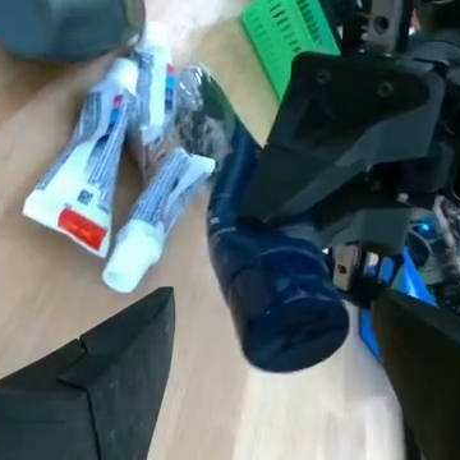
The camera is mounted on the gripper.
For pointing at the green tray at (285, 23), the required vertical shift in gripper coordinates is up.
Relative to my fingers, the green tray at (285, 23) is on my right.
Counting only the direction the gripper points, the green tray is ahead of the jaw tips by 0.33m.
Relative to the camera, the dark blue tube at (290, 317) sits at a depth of 0.10m.
